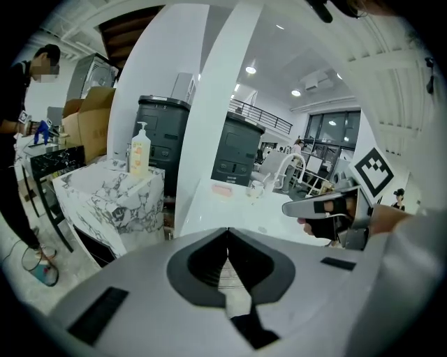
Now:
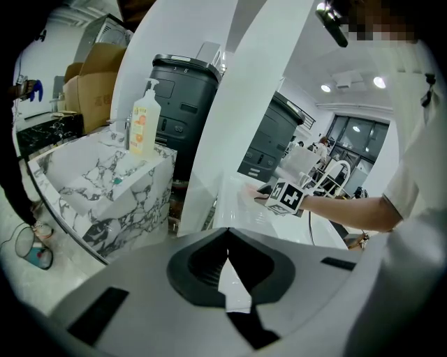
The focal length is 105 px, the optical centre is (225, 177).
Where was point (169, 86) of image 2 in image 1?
[153, 121]
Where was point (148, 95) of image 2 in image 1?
[141, 133]
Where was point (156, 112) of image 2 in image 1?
[148, 144]
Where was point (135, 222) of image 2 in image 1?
[139, 218]
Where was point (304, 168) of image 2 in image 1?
[278, 169]
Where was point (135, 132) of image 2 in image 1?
[134, 159]
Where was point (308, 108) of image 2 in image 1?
[284, 115]
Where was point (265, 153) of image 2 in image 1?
[237, 163]
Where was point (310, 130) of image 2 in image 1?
[289, 134]
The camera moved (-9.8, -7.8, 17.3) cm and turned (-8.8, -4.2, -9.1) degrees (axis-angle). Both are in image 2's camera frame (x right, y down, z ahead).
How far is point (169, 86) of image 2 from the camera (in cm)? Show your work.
Match in image 1: (153, 121)
Lens distortion: too large to triangulate
Estimated depth ≈ 53.5 cm
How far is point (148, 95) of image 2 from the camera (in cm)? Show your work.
Match in image 1: (141, 133)
Lens distortion: too large to triangulate
Estimated depth ≈ 27.6 cm
